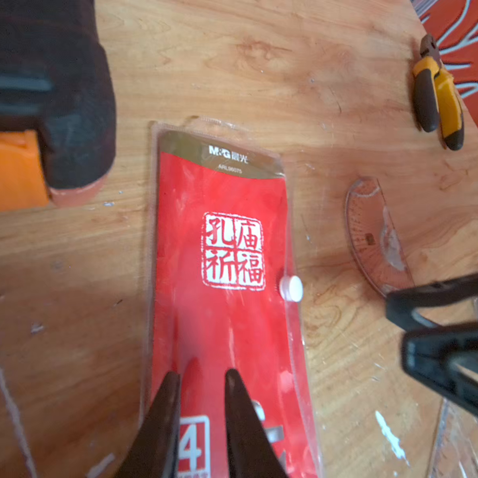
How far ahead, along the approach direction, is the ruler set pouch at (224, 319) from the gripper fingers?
3.4 centimeters.

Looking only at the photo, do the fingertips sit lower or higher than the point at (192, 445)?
In the photo, the fingertips appear higher than the point at (192, 445).

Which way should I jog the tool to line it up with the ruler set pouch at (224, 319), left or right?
That's right.

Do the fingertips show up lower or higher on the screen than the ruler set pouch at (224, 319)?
In the picture, the fingertips appear lower than the ruler set pouch at (224, 319).

